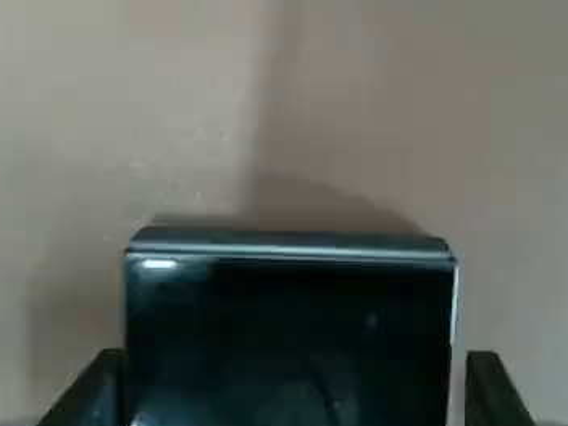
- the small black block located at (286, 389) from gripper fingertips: 21 mm
